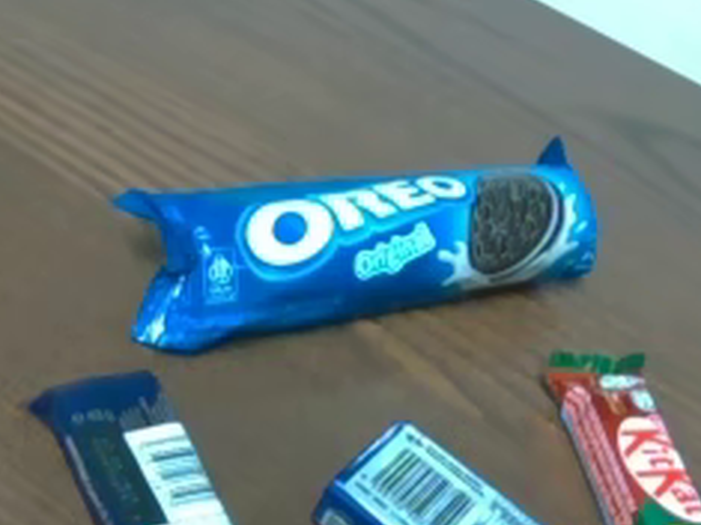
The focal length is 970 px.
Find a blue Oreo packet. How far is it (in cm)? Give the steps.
Pixel: (317, 252)
Edges: (352, 176), (369, 312)
Span in pixels = √((369 - 352)² + (312 - 176)²) = 137 px
True span ≈ 4.5 cm
Distance from the camera = focal length · true span / span in pixels = 970 · 4.5 / 137 = 31.9 cm
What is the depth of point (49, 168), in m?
0.34
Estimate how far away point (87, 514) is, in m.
0.26
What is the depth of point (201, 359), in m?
0.30
